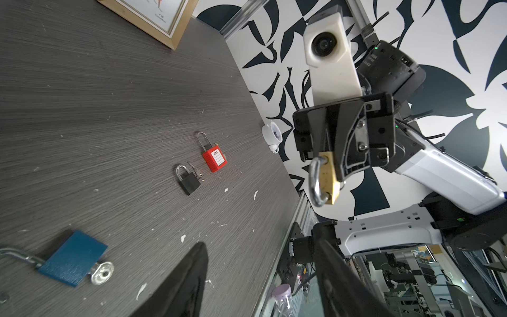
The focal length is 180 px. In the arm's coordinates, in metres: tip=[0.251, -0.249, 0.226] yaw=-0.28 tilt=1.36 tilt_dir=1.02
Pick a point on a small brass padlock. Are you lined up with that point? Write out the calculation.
Small brass padlock: pixel (327, 175)
Where the gripper would land if lowered straight down: (101, 297)
Offset right in the picture ≈ 0.035 m
Offset up in the picture ≈ 0.050 m
Picture right, in the arm's axes = (cos(yaw), sin(yaw)) = (cos(-0.28), sin(-0.28)) = (0.961, -0.276)
Picture up, in the arm's axes = (-sin(yaw), cos(yaw)) = (0.276, 0.961)
Move = offset right × picture right + offset up × picture up = 0.035 × (0.961, -0.276) + 0.050 × (0.276, 0.961) = (0.047, 0.038) m
Goal = tip + move = (0.251, -0.249) + (0.047, 0.038) = (0.298, -0.211) m
Distance to move = √(0.047² + 0.038²) = 0.060 m
Lined up (within 0.02 m)? 0.060 ≥ 0.02, so no
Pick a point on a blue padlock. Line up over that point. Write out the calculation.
Blue padlock: pixel (72, 257)
Where the gripper would land if lowered straight down: (101, 297)
Offset right in the picture ≈ -0.042 m
Offset up in the picture ≈ 0.024 m
Picture right, in the arm's axes = (cos(yaw), sin(yaw)) = (cos(-0.28), sin(-0.28)) = (0.961, -0.276)
Picture up, in the arm's axes = (-sin(yaw), cos(yaw)) = (0.276, 0.961)
Move = offset right × picture right + offset up × picture up = -0.042 × (0.961, -0.276) + 0.024 × (0.276, 0.961) = (-0.034, 0.035) m
Goal = tip + move = (0.251, -0.249) + (-0.034, 0.035) = (0.217, -0.214) m
Distance to move = √((-0.034)² + 0.035²) = 0.049 m
Lined up to begin with (within 0.02 m)? 0.049 ≥ 0.02, so no
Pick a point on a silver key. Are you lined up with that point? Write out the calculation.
Silver key: pixel (102, 271)
Where the gripper would land if lowered straight down: (101, 297)
Offset right in the picture ≈ -0.012 m
Offset up in the picture ≈ 0.019 m
Picture right, in the arm's axes = (cos(yaw), sin(yaw)) = (cos(-0.28), sin(-0.28)) = (0.961, -0.276)
Picture up, in the arm's axes = (-sin(yaw), cos(yaw)) = (0.276, 0.961)
Move = offset right × picture right + offset up × picture up = -0.012 × (0.961, -0.276) + 0.019 × (0.276, 0.961) = (-0.006, 0.022) m
Goal = tip + move = (0.251, -0.249) + (-0.006, 0.022) = (0.245, -0.227) m
Distance to move = √((-0.006)² + 0.022²) = 0.023 m
Lined up (within 0.02 m)? 0.023 ≥ 0.02, so no
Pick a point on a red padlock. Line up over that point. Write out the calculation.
Red padlock: pixel (215, 160)
Where the gripper would land if lowered straight down: (101, 297)
Offset right in the picture ≈ 0.087 m
Offset up in the picture ≈ 0.226 m
Picture right, in the arm's axes = (cos(yaw), sin(yaw)) = (cos(-0.28), sin(-0.28)) = (0.961, -0.276)
Picture up, in the arm's axes = (-sin(yaw), cos(yaw)) = (0.276, 0.961)
Move = offset right × picture right + offset up × picture up = 0.087 × (0.961, -0.276) + 0.226 × (0.276, 0.961) = (0.146, 0.193) m
Goal = tip + move = (0.251, -0.249) + (0.146, 0.193) = (0.397, -0.056) m
Distance to move = √(0.146² + 0.193²) = 0.242 m
Lined up to begin with (within 0.02 m)? 0.242 ≥ 0.02, so no
